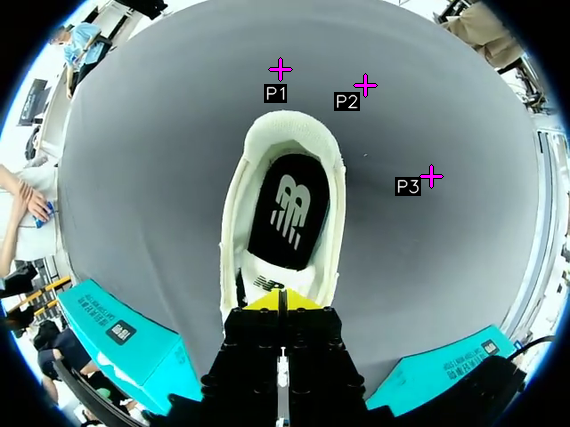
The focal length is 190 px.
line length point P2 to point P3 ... 13.4 cm
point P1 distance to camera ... 17.1 cm
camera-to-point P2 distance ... 16.4 cm
